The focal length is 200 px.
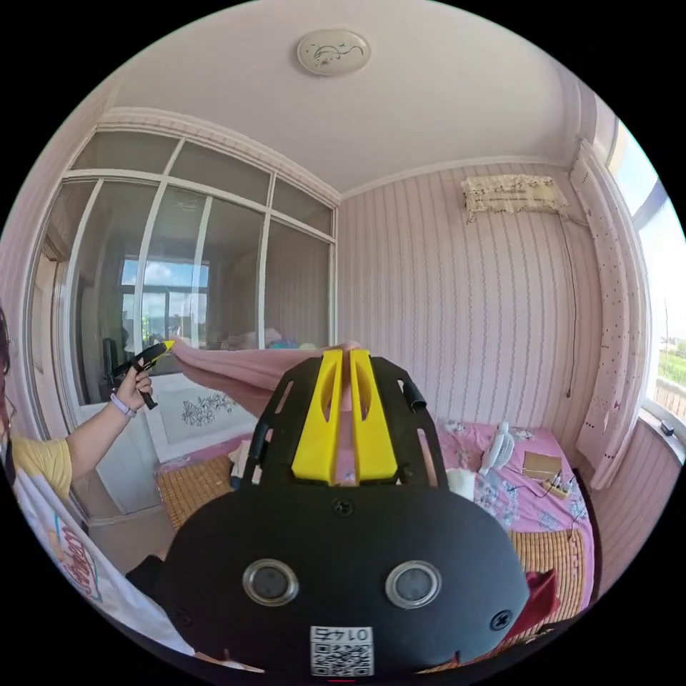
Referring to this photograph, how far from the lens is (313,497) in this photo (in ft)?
0.151

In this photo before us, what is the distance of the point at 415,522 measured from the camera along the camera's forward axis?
0.039 m

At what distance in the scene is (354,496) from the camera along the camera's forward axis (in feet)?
0.152

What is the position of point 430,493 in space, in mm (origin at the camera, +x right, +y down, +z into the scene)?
(25, 41, 46)

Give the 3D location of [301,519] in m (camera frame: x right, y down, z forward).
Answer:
(-0.011, 0.045, 0.041)

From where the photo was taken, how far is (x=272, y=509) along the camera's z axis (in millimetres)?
42

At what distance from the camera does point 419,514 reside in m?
0.041

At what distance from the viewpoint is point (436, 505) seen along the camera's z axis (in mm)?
42

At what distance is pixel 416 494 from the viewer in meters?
0.045

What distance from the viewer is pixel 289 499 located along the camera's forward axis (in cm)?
4.5

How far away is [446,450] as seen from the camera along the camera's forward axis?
3.599 feet

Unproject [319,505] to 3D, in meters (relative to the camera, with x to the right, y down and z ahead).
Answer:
(-0.007, 0.042, 0.044)
